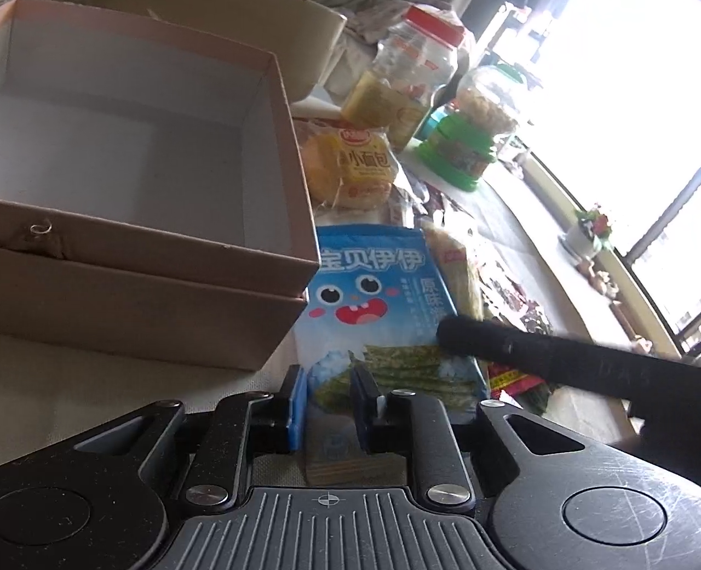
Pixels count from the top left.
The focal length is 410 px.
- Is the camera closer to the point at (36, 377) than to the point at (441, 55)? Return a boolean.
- true
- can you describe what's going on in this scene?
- a black gripper is reaching over a cluttered table covered with a pale cloth, with snack packets, an open box and clear plastic jars on it. bright light comes in from a window on the right, and there's a small potted plant by it.
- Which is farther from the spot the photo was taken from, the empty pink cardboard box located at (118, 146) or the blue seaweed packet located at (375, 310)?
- the empty pink cardboard box
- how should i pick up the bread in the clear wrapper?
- gently, so it doesn't get squashed
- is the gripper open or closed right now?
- it's open, with a gap between the two fingers.
